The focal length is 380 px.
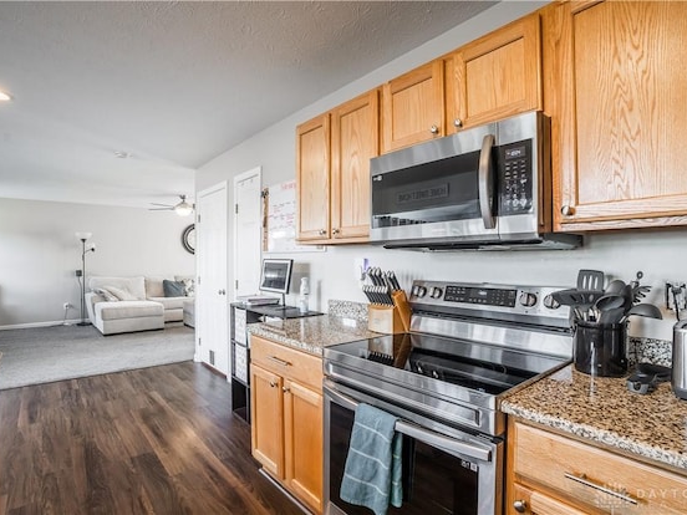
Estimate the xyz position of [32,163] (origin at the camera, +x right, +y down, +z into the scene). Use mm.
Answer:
(-3593, -1087, 4306)

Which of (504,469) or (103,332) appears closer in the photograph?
(504,469)

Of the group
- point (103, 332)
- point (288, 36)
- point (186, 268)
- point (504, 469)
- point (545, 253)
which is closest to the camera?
point (504, 469)

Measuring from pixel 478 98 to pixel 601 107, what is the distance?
430 mm

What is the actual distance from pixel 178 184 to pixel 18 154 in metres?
1.99

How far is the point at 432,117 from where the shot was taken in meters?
1.65

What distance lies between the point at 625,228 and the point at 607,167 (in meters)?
0.20

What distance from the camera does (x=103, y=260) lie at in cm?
759

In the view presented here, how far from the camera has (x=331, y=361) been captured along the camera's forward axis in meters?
1.64

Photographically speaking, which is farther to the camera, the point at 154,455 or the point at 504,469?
the point at 154,455

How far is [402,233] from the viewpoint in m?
1.69

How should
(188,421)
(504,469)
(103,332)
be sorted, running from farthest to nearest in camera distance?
(103,332), (188,421), (504,469)

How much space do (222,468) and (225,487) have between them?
0.66ft

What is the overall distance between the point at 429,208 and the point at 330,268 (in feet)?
4.12

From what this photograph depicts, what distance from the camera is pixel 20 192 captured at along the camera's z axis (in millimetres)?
6186

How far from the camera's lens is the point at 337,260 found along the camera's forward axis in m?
2.65

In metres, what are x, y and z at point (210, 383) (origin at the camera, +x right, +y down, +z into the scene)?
(-1.34, 1.27, 3.81)

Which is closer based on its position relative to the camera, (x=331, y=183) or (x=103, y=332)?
(x=331, y=183)

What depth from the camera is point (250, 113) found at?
3.01 metres

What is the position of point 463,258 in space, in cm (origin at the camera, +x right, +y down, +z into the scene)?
(59, 0, 189)

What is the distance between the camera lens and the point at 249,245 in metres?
3.60

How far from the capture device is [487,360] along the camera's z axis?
1509 millimetres

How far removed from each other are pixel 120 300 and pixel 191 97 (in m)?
5.50
